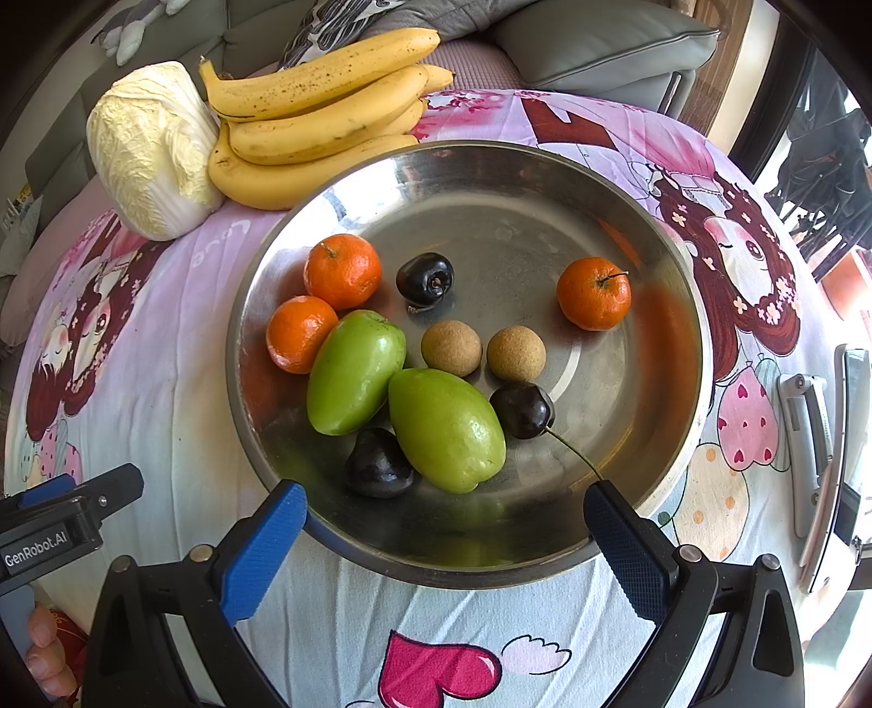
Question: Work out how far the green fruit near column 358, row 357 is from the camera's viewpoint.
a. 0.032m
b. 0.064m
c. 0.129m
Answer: c

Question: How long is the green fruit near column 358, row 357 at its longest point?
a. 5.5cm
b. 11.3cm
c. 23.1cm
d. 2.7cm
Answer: a

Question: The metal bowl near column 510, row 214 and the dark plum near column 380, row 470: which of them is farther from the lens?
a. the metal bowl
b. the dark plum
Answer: a

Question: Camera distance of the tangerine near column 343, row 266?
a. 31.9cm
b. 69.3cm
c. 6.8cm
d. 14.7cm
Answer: d

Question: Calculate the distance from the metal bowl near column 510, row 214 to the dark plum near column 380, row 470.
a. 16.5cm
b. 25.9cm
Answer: a

